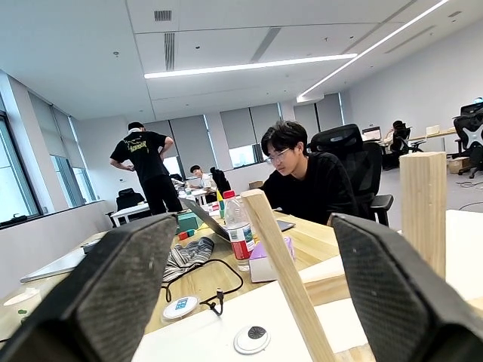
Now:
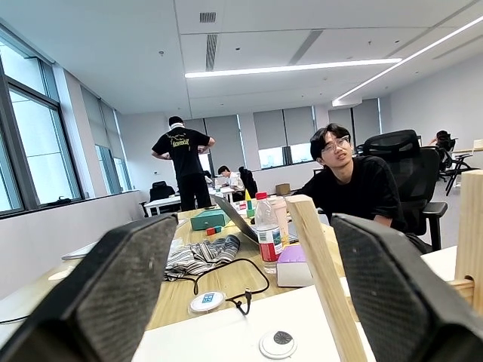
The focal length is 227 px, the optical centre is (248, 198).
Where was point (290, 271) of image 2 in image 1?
[263, 266]
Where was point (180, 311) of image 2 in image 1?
[153, 321]
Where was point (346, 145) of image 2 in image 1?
moved
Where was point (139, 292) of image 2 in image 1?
on the gripper
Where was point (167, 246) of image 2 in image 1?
on the gripper
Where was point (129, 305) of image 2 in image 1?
on the gripper
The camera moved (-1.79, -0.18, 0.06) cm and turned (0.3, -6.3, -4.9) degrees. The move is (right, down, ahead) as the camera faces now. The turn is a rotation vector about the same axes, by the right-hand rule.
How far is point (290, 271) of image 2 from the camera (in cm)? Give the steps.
Same point in image 1: (263, 266)
Lens distortion: small
Corrected for the turn = (263, 266) rotated by (-0.3, 6.3, 4.9) degrees = (282, 270)
Parallax in x = 282 - 290 = -8 px, too small to triangulate
Estimated depth ≈ 49.2 cm
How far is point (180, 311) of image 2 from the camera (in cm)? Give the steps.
Same point in image 1: (153, 321)
Lens distortion: small
Corrected for the turn = (153, 321) rotated by (-0.3, 6.3, 4.9) degrees = (171, 310)
Parallax in x = 171 - 180 = -9 px, too small to triangulate
Estimated depth ≈ 44.7 cm
